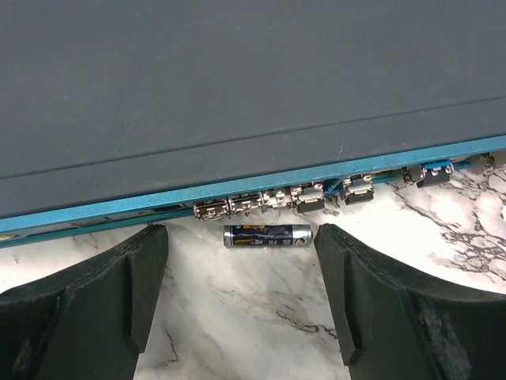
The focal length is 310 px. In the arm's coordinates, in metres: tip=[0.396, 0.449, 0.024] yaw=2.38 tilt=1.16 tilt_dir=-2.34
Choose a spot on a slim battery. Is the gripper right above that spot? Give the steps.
Slim battery: at (283, 235)
Going straight down, the gripper lands at: (242, 232)
Offset right in the picture ≈ 0.020 m
Offset up in the picture ≈ -0.002 m
Picture right, in the arm's axes = (cos(yaw), sin(yaw)) = (cos(2.38), sin(2.38)) = (-0.724, 0.690)
Picture up, in the arm's axes = (-sin(yaw), cos(yaw)) = (-0.690, -0.724)
Move = offset right × picture right + offset up × picture up = 0.020 × (-0.724, 0.690) + (-0.002) × (-0.690, -0.724) = (-0.013, 0.015) m
Goal = tip + move = (0.396, 0.449) + (-0.013, 0.015) = (0.383, 0.464) m
Distance to move = √((-0.013)² + 0.015²) = 0.01985 m
Lined up (within 0.02 m)? 0.01985 < 0.02, so yes
